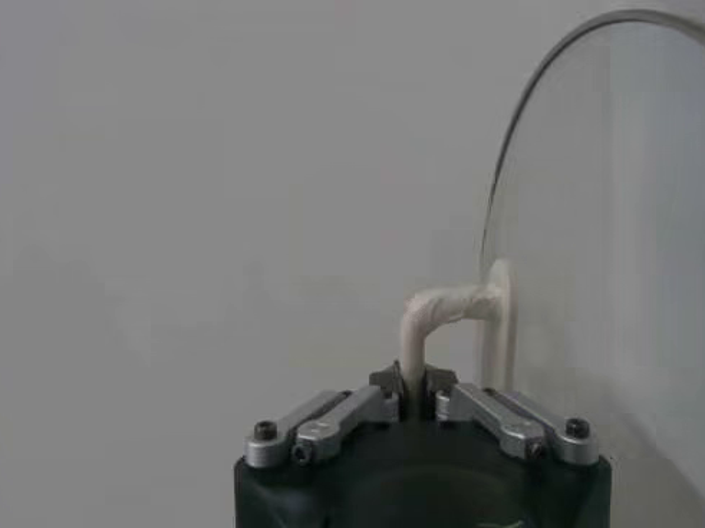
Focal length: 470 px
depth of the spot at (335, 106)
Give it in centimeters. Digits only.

51.6

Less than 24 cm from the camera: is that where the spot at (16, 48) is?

no

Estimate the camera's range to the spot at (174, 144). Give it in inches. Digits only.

21.3

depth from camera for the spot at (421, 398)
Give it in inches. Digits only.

8.7

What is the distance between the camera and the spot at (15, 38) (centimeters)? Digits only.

53.9

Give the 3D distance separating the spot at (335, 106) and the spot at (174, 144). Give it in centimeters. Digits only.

18.5

